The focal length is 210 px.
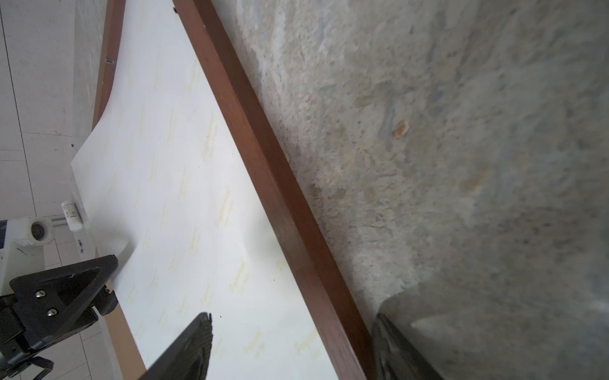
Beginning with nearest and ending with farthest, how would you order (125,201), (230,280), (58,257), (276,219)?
(276,219) < (230,280) < (125,201) < (58,257)

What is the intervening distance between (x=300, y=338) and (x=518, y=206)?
0.109 metres

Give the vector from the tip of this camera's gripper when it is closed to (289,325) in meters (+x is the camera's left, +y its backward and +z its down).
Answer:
(0.001, -0.027, 0.014)

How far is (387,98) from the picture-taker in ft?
0.265

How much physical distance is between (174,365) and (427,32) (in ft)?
0.416

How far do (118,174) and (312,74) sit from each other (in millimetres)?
274

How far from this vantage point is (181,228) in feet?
0.596

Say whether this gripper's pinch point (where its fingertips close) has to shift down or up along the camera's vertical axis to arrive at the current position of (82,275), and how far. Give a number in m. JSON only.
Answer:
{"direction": "down", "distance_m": 0.024}

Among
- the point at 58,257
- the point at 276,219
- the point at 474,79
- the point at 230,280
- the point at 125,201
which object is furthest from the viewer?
the point at 58,257

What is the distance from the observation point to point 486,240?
0.069 m

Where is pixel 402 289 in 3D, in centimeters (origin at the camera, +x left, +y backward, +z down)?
(-4.4, -8.7, 3.3)

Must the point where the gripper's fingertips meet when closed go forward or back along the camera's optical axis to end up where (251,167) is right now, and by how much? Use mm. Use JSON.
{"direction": "forward", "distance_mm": 23}

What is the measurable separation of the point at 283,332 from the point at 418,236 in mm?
91

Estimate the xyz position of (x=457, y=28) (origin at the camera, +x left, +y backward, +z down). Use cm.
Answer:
(-5.0, -6.6, -5.1)

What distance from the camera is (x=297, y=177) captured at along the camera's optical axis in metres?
0.112

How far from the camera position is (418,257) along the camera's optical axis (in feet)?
0.269

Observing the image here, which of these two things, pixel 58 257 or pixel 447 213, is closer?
pixel 447 213

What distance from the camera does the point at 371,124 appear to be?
3.37 inches

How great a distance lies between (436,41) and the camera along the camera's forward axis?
0.069 m

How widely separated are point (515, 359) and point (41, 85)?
683mm

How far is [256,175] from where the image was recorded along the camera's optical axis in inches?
4.58

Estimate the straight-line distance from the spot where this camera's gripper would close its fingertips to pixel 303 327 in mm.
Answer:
27

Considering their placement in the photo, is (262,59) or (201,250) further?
(201,250)

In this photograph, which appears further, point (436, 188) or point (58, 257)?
point (58, 257)

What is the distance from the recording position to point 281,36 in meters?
0.104

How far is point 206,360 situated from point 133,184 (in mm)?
224

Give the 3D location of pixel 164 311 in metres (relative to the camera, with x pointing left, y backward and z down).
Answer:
(0.139, -0.229, 0.107)
